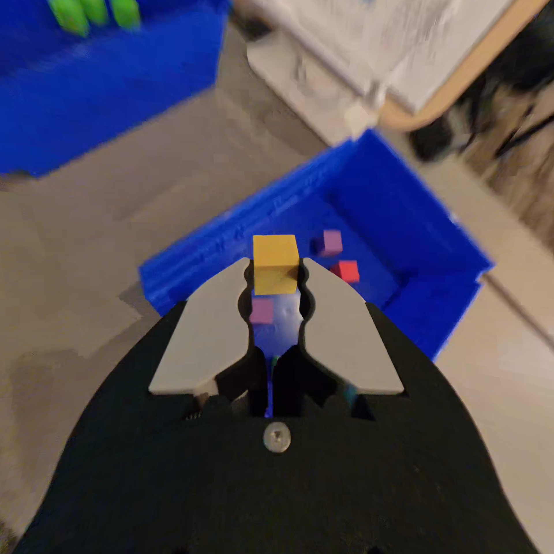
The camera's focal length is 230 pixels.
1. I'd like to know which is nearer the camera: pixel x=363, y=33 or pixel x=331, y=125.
Pixel x=363, y=33 is in front.
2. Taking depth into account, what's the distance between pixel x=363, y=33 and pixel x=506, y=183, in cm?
About 214.9 cm, straight-line.
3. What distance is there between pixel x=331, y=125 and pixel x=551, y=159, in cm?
278.8 cm or so.
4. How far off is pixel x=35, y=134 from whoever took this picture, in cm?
Depth: 21.1 cm.
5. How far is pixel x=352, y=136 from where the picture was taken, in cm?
Approximately 38.9 cm.
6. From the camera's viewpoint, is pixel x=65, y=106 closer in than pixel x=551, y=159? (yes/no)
Yes.
